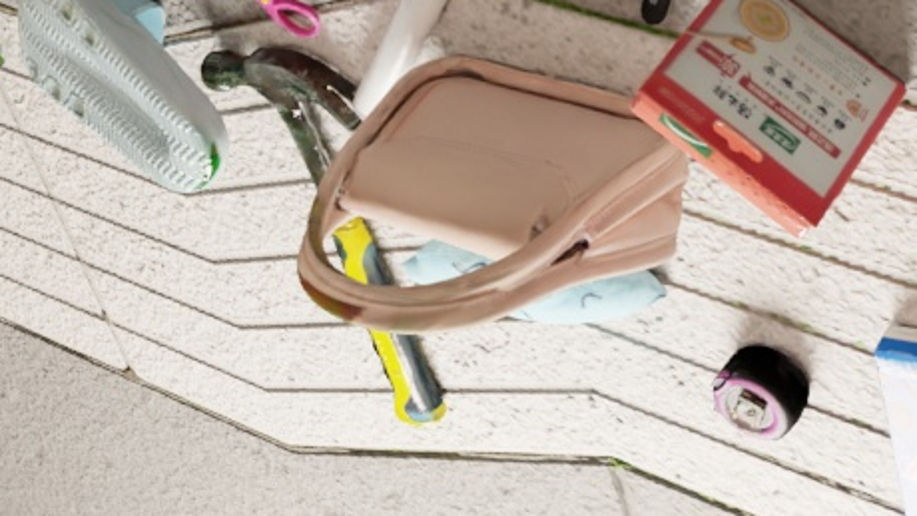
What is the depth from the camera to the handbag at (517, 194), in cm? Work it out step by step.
Opposite edges: (314, 197), (684, 197)
Physical size across the line of sight ≈ 21.1 cm
Size in the image = 684 - 314 = 370 px
Focal length ≈ 1830 px
Depth = focal length * physical size / size in the image = 1830 * 21.1 / 370 = 104.4 cm
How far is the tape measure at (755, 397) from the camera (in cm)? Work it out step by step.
Opposite edges: (722, 367), (799, 418)
Physical size across the line of sight ≈ 5.8 cm
Size in the image = sqrt((799 - 722)^2 + (418 - 367)^2) = 92 px
Depth = focal length * physical size / size in the image = 1830 * 5.8 / 92 = 115.4 cm
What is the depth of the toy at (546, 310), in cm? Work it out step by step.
Opposite edges: (398, 265), (657, 302)
Physical size across the line of sight ≈ 16.4 cm
Size in the image = sqrt((657 - 398)^2 + (302 - 265)^2) = 262 px
Depth = focal length * physical size / size in the image = 1830 * 16.4 / 262 = 114.5 cm
